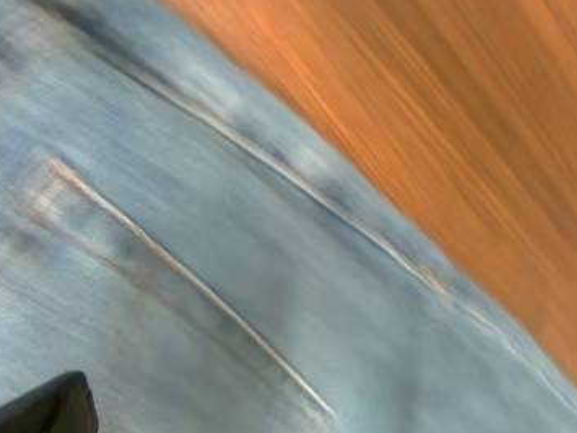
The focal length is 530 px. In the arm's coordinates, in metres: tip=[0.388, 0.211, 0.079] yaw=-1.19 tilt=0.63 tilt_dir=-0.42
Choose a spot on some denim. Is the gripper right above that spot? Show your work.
Denim: pixel (104, 220)
Going straight down, the gripper lands at: (222, 302)
Error right in the picture: about -0.036 m
Error up in the picture: about 0.027 m
Picture right, in the arm's axes = (cos(yaw), sin(yaw)) = (cos(-1.19), sin(-1.19)) = (0.372, -0.928)
Picture up, in the arm's axes = (-sin(yaw), cos(yaw)) = (0.928, 0.372)
Move = error right * picture right + error up * picture up = -0.036 * (0.372, -0.928) + 0.027 * (0.928, 0.372) = (0.012, 0.043) m
New position = tip + move = (0.388, 0.211) + (0.012, 0.043) = (0.400, 0.254) m
Length of the move = sqrt(0.012^2 + 0.043^2) = 0.045 m
Lined up (within 0.02 m)? 0.045 >= 0.02, so no
